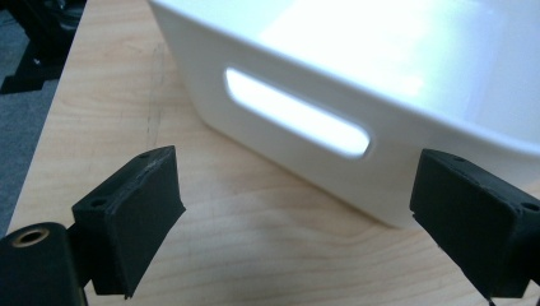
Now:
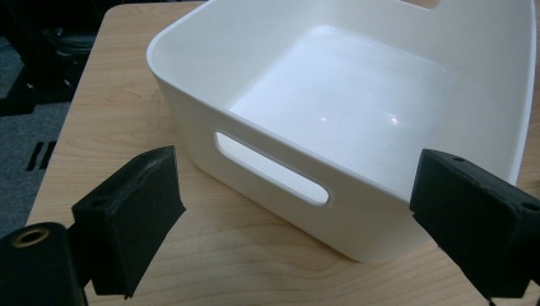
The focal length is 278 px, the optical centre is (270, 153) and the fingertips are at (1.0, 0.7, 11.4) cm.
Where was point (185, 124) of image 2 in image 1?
[190, 68]
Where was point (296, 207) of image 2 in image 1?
[323, 163]
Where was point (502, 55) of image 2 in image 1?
out of view
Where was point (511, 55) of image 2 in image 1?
out of view
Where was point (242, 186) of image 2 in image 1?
[258, 143]
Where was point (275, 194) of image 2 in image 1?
[298, 148]
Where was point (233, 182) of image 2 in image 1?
[248, 139]
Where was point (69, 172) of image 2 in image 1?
[66, 133]
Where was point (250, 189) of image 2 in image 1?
[267, 145]
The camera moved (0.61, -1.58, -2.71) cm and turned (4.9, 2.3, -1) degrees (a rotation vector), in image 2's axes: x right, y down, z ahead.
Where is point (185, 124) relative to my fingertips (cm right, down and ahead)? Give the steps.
Match in image 1: (190, 68)
Lens distortion: small
With the camera's turn undone = (190, 68) rotated by (-4.9, -2.3, 1) degrees = (181, 91)
Shift in y = 91 - 124 = -33 px
Pixels from centre = 91 - 153 = -62 px
Depth = (focal length × move down - pixels from centre × move ahead) / shift = (278 × (-1.58) - (-62) × (-2.71)) / (-33) = (-439.24 - 168.02) / (-33) = -607.26 / (-33) = 18.4 cm
Right of the camera = (x - centre x) × depth / focal length = (185 - 270) × 18.4 / 278 = -5.6 cm
Down from the camera = (y - centre y) × depth / focal length = (124 - 153) × 18.4 / 278 = -1.9 cm
Offset = (right, down, depth) - fingertips = (-5.6, -1.9, 18.4) - (1.0, 0.7, 11.4) = (-6.6, -2.6, 7.0) cm
Between the fingers? no
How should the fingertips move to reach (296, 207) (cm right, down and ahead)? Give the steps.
Match in image 1: (323, 163)
Lens distortion: small
With the camera's turn undone = (323, 163) rotated by (-4.9, -2.3, 1) degrees = (311, 188)
Shift in y = 188 - 207 = -19 px
Pixels from centre = 188 - 153 = 35 px
Depth = (focal length × move down - pixels from centre × move ahead) / shift = (278 × (-1.58) - 35 × (-2.71)) / (-19) = (-439.24 - (-94.85)) / (-19) = -344.39 / (-19) = 18.1 cm
Right of the camera = (x - centre x) × depth / focal length = (296 - 270) × 18.1 / 278 = 1.7 cm
Down from the camera = (y - centre y) × depth / focal length = (207 - 153) × 18.1 / 278 = 3.5 cm
Offset = (right, down, depth) - fingertips = (1.7, 3.5, 18.1) - (1.0, 0.7, 11.4) = (0.7, 2.8, 6.7) cm
Between the fingers? no
